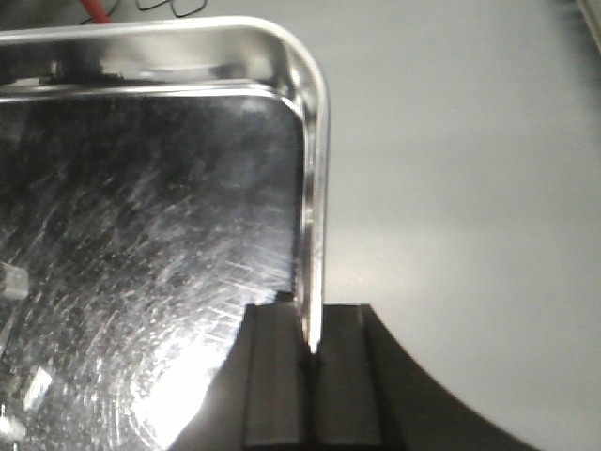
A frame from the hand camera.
[request] I want to know how far the spot at (64, 207) is from the camera. Roughly is fine. Reply in plain English.
[reply] The photo places the spot at (64, 207) at a depth of 17 cm.
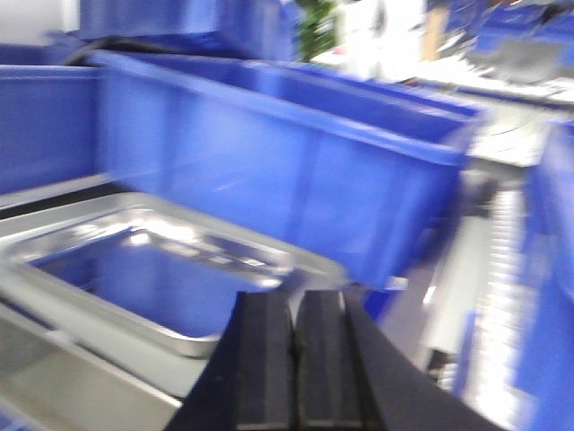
[request] I want to know how far the spot at (191, 267) is from the camera. Roughly is fine. Reply in plain English.
[reply] The photo places the spot at (191, 267) at a depth of 47 cm.
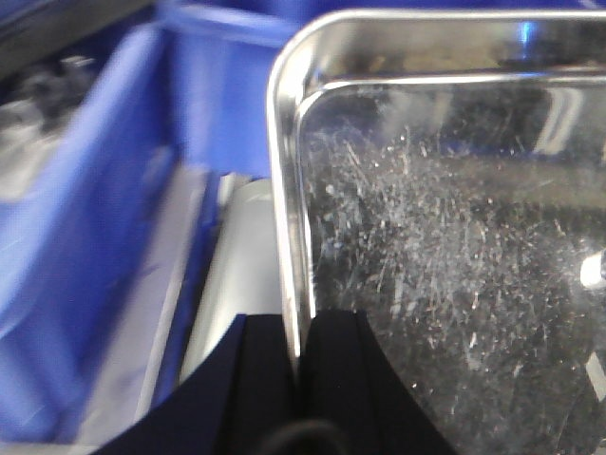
[request] I want to know how far the blue bin at (85, 190) is from the camera. Roughly is fine. Reply in plain English.
[reply] The photo places the blue bin at (85, 190) at a depth of 28 cm.
